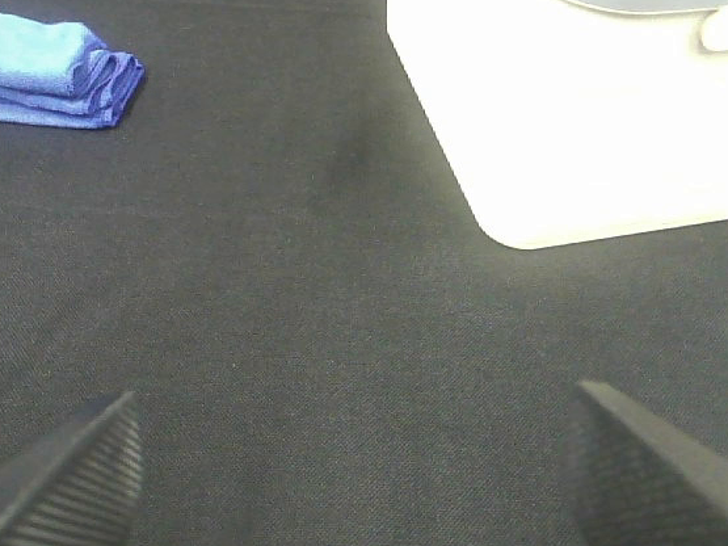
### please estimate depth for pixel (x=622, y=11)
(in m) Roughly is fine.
~0.30 metres

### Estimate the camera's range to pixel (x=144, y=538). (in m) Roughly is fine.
~0.33 metres

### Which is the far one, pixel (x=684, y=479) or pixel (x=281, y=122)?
pixel (x=281, y=122)

